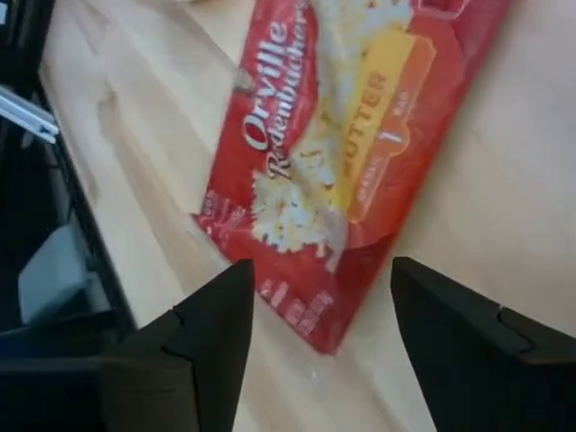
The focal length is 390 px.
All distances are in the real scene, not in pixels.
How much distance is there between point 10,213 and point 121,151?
1.221 feet

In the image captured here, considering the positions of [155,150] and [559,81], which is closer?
[559,81]

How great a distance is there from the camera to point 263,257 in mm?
157

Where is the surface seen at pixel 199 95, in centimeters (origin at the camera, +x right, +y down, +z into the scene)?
(-5.0, -6.8, 22.1)

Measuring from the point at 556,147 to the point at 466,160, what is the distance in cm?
2.4

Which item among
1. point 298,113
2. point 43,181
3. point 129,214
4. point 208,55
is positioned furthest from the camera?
point 43,181

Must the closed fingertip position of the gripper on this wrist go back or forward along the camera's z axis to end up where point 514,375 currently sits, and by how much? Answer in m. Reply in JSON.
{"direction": "back", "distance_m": 0.051}

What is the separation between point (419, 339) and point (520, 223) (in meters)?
0.049

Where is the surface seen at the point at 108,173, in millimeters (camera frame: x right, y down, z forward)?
(-141, -34, 308)

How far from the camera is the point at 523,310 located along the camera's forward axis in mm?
109

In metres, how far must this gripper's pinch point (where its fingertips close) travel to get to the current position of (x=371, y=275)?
0.025

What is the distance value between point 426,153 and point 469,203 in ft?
0.069

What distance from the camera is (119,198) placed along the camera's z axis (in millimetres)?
293

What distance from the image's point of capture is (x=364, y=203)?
0.416 feet

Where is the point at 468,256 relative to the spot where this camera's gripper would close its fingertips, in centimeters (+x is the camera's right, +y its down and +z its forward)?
(4.3, -0.5, 1.0)

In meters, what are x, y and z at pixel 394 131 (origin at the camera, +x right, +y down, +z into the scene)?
(0.033, -0.026, 0.119)

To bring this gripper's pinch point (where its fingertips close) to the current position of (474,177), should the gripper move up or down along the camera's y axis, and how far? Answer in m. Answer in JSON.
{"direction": "up", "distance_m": 0.030}

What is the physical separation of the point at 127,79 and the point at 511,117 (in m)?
0.263

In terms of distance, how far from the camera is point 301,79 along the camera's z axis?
0.145m

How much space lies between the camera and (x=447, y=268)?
4.88 inches

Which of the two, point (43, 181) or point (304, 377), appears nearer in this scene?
point (304, 377)

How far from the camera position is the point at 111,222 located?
0.303m

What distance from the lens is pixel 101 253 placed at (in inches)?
12.40

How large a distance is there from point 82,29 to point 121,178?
0.556ft

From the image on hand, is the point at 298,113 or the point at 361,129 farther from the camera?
the point at 298,113

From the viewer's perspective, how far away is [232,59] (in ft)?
0.661

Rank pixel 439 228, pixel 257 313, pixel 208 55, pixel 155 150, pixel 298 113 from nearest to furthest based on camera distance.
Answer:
pixel 439 228
pixel 298 113
pixel 257 313
pixel 208 55
pixel 155 150
